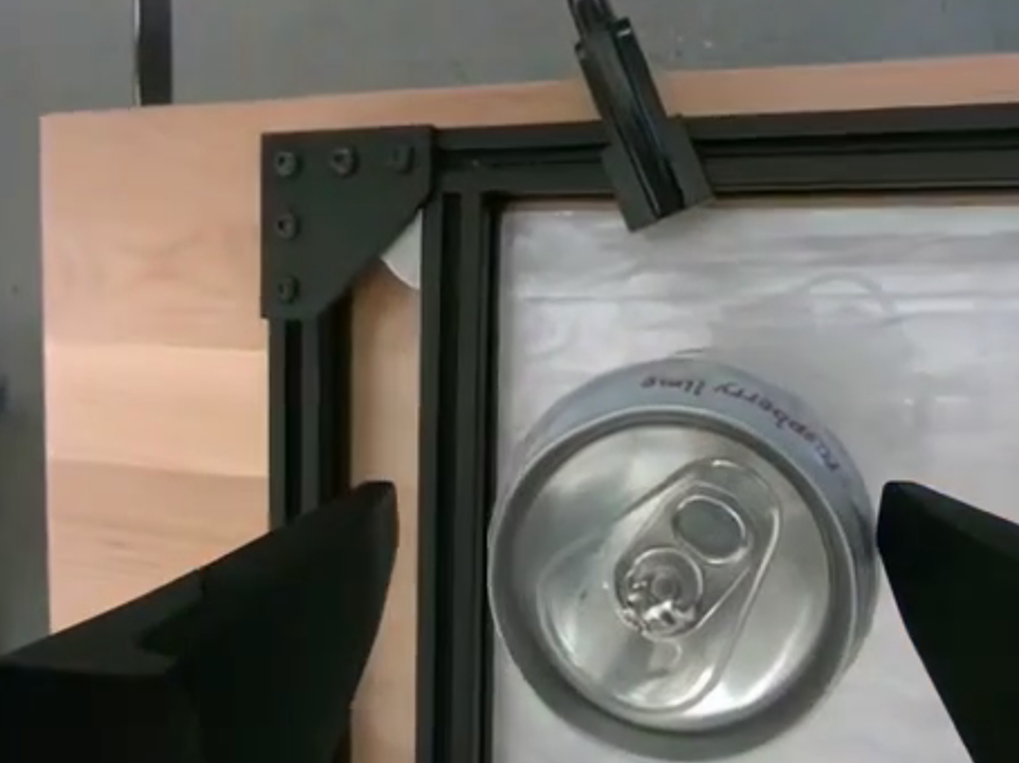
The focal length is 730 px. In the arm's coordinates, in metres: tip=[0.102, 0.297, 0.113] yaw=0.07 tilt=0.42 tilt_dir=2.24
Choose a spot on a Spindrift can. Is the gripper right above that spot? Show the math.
Spindrift can: at (685, 571)
Going straight down, the gripper lands at: (640, 502)
Gap right in the image ≈ 0.007 m
Gap up in the image ≈ -0.011 m
Image right, in the arm's axes = (cos(yaw), sin(yaw)) = (cos(0.07), sin(0.07)) = (0.998, 0.070)
Image up, in the arm's axes = (-sin(yaw), cos(yaw)) = (-0.070, 0.998)
Move = gap right * image right + gap up * image up = 0.007 * (0.998, 0.070) + (-0.011) * (-0.070, 0.998) = (0.008, -0.010) m
Target = tip + move = (0.102, 0.297) + (0.008, -0.010) = (0.110, 0.287) m
Length of the move = sqrt(0.008^2 + (-0.010)^2) = 0.013 m
Lined up (within 0.02 m)? 0.013 < 0.02, so yes
